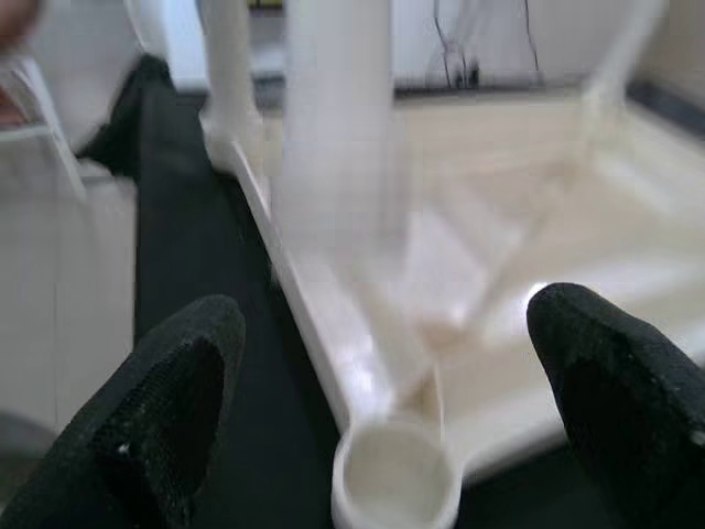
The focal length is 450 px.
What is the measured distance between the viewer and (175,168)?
0.44 meters

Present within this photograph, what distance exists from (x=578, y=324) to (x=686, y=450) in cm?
2.6

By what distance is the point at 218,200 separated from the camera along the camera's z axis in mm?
410

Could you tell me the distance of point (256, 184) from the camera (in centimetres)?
37.9

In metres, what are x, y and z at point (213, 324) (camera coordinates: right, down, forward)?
(-0.025, 0.012, 0.081)

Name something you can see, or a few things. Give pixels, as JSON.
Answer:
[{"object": "socket", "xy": [394, 476]}]

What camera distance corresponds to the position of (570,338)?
83 millimetres

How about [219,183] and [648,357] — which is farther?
[219,183]

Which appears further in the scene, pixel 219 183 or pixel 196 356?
pixel 219 183

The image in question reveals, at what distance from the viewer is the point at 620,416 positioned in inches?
2.71

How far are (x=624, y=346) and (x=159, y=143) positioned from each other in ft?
1.59

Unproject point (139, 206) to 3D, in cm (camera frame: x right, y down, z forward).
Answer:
(-18.9, -4.7, 39.4)

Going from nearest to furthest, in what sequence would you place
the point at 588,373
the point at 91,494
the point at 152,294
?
the point at 91,494, the point at 588,373, the point at 152,294

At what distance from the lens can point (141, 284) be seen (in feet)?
1.09

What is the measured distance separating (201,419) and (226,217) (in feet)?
1.10

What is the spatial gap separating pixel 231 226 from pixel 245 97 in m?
0.11

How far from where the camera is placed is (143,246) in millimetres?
361

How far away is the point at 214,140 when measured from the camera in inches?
15.40
